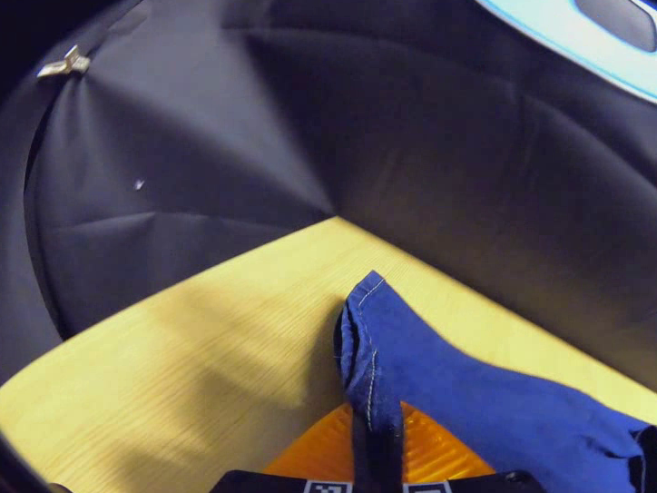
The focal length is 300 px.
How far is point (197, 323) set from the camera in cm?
21.0

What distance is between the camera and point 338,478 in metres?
0.07

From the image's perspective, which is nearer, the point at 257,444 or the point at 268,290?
the point at 257,444

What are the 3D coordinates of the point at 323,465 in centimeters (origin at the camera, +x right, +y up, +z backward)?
(-0.6, -8.4, -7.3)

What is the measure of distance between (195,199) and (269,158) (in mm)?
129

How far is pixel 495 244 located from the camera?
12.54 inches

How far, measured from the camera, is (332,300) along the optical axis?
27.7cm

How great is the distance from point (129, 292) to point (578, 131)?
0.59 m

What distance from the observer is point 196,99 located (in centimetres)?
33.5

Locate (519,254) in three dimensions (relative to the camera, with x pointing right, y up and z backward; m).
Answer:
(0.234, -0.006, -0.303)

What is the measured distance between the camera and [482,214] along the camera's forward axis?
30.8cm

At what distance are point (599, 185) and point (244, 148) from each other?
0.45 m

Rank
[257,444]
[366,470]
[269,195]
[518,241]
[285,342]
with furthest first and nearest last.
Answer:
[269,195] > [518,241] > [285,342] > [257,444] > [366,470]

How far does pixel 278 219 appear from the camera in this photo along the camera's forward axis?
0.44 metres

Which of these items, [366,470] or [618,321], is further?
[618,321]

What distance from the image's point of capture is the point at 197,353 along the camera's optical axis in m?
0.18

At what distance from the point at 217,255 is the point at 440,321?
0.32 meters

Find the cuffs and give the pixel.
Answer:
[367, 358]
